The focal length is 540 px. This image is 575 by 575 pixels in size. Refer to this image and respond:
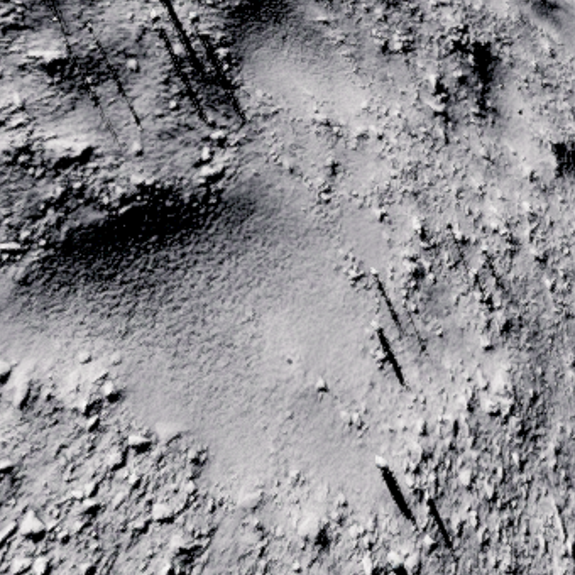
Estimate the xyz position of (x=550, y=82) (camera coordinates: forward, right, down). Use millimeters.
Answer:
(4994, 2322, -1874)

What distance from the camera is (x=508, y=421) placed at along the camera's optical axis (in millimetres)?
2966

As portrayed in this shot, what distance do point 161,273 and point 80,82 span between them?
2.80 ft

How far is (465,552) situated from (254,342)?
47.6 inches

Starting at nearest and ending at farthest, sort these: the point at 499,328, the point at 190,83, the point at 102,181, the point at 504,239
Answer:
the point at 102,181, the point at 190,83, the point at 499,328, the point at 504,239

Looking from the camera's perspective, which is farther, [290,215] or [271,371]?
[290,215]

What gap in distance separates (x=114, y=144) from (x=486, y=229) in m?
2.37

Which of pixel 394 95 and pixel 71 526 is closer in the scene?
pixel 71 526

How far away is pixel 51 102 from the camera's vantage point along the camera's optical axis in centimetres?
189

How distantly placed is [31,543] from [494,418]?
7.10 feet

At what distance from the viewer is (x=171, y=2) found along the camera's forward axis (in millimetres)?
2435

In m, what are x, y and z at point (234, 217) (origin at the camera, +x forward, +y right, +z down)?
(2.29, -0.23, -0.31)

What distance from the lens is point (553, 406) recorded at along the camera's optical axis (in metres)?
3.24

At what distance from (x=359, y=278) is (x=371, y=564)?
3.64 feet

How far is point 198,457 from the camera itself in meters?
1.89

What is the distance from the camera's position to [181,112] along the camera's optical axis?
7.48ft

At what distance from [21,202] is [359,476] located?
1.62 meters

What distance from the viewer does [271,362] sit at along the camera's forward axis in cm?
219

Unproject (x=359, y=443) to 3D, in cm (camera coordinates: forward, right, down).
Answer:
(234, 26, 59)

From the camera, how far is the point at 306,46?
9.85ft

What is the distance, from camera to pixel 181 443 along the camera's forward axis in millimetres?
1868

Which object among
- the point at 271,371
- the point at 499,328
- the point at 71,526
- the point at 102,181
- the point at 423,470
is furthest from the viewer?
the point at 499,328

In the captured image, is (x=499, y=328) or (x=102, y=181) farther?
(x=499, y=328)
